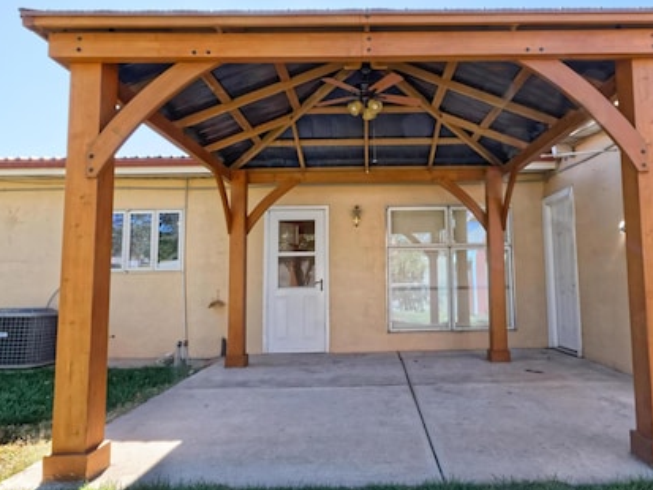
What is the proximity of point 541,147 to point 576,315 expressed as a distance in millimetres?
2826

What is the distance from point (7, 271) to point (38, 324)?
1.36 meters

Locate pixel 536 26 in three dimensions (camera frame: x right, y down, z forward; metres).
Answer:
(1.35, -1.41, 2.64)

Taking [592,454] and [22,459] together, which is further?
[22,459]

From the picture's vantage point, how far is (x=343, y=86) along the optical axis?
3.87m

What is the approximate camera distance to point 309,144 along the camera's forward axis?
5.34 m

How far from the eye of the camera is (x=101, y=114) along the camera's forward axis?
115 inches

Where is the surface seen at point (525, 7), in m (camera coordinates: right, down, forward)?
(1.24, -1.48, 2.55)

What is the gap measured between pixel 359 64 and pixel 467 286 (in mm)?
4743

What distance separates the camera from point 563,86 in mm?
2589

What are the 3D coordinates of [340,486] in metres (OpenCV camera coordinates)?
(0.09, 1.32, 2.47)

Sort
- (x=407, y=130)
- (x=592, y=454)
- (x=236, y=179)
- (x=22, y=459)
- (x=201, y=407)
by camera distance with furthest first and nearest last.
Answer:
(x=236, y=179)
(x=407, y=130)
(x=201, y=407)
(x=22, y=459)
(x=592, y=454)

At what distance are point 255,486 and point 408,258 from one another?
485 cm

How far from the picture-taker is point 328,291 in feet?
22.8

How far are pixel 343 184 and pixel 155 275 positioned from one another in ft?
10.6

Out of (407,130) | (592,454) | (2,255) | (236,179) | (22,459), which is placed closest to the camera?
(592,454)

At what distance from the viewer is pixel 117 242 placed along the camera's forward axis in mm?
7275

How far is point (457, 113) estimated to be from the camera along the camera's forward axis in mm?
4637

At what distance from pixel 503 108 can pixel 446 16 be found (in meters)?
1.65

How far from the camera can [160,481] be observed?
2683 millimetres

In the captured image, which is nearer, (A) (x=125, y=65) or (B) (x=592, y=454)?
(B) (x=592, y=454)

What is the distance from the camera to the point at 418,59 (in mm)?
2751

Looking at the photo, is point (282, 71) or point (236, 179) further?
point (236, 179)
